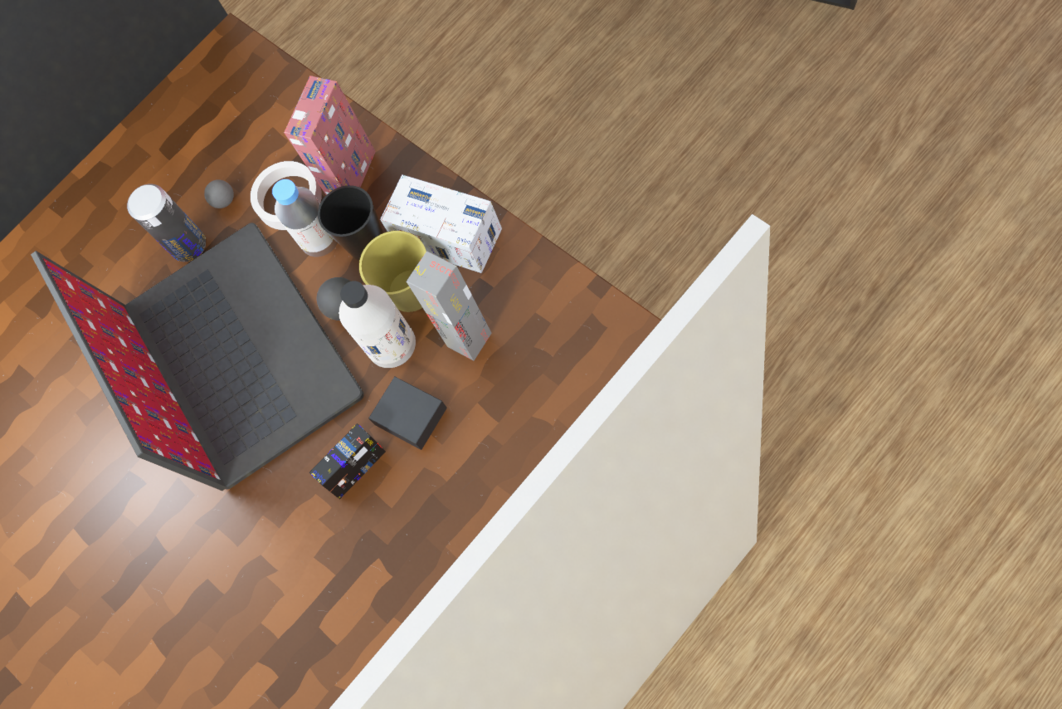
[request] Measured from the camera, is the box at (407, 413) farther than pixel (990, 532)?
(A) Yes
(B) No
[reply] (B)
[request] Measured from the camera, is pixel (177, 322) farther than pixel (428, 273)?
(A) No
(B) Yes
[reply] (B)
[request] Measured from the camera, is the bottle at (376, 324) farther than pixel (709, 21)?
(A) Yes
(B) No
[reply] (B)
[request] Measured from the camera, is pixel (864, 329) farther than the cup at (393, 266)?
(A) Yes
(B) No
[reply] (A)
